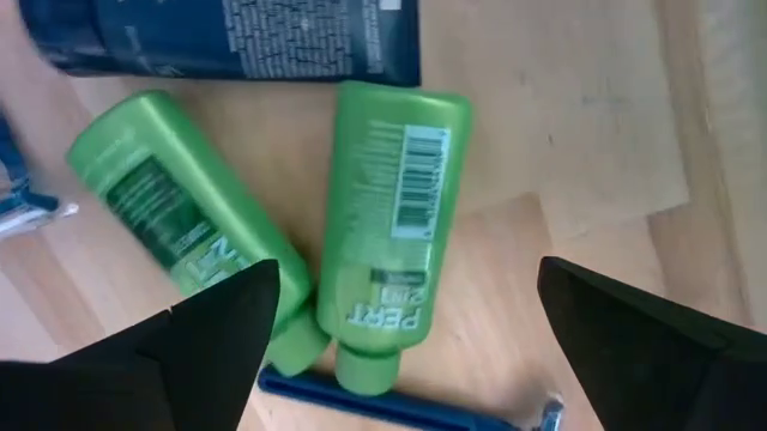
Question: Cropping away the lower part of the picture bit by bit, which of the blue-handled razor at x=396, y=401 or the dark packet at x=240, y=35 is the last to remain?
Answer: the dark packet

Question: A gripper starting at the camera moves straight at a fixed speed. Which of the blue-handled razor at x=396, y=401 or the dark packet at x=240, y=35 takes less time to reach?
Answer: the dark packet

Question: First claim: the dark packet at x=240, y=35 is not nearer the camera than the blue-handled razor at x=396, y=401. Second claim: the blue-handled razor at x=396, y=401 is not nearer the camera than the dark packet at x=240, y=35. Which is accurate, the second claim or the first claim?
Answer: the second claim

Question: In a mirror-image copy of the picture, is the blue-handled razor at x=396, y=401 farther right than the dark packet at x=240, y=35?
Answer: no

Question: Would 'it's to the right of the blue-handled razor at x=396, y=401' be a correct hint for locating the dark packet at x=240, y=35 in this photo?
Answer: no

